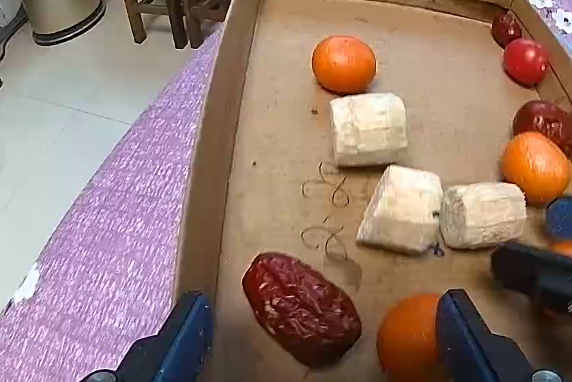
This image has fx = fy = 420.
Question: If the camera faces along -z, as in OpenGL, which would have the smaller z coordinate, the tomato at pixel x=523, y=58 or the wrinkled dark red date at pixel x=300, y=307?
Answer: The tomato.

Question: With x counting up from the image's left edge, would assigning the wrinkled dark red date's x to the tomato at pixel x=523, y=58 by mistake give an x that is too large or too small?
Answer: Too small.

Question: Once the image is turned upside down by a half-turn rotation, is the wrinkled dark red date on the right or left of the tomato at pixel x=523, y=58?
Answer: Right.

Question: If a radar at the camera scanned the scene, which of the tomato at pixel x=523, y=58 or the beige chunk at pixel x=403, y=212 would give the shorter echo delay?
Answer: The beige chunk.

